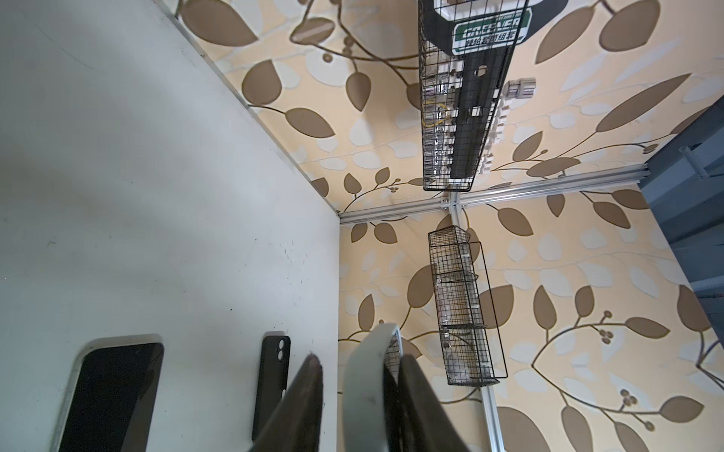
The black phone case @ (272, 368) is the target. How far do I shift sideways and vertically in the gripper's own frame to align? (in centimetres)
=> 15.7cm left, 33.3cm down.
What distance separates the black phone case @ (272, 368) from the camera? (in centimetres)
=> 45.8cm.
